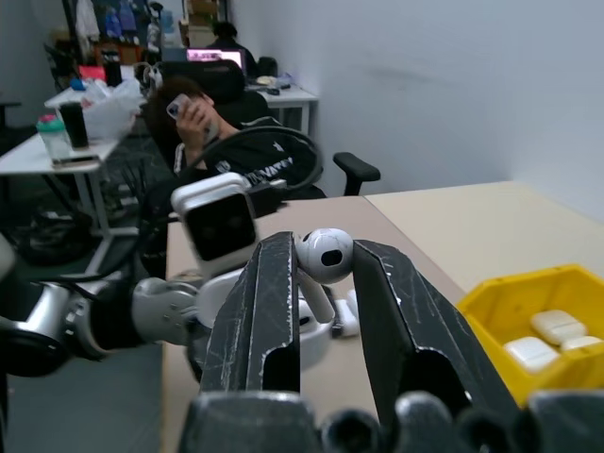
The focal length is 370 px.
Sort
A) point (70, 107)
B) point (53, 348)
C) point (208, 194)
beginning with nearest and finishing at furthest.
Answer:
point (208, 194)
point (53, 348)
point (70, 107)

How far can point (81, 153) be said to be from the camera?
131.8 centimetres

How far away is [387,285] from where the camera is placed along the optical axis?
72mm

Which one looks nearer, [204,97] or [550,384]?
[550,384]

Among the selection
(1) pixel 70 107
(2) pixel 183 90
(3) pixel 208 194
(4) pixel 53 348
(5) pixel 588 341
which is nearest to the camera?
(3) pixel 208 194

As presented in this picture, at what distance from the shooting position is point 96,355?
1.039ft

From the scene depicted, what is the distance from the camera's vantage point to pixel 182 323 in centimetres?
30.4

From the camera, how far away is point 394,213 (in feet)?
2.345

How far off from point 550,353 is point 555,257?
26.6 cm

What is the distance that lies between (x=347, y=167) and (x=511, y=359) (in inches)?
30.72

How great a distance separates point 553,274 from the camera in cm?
41.6

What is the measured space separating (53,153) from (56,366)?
1.229m

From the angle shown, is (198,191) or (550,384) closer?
(198,191)

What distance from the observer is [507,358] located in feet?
1.114

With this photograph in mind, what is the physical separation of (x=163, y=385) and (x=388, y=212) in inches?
19.84

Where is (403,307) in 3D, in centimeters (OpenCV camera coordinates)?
(1.9, 1.5, 6.6)

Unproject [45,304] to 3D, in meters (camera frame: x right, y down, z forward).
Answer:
(-0.205, 0.065, 0.302)

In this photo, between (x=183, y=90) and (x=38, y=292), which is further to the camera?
(x=183, y=90)

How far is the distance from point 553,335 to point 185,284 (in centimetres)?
39.1

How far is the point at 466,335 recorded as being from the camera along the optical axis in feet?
0.206

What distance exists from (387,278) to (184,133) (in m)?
1.032

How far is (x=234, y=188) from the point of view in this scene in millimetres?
229

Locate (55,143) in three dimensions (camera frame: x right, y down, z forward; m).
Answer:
(-0.829, -0.277, 1.269)
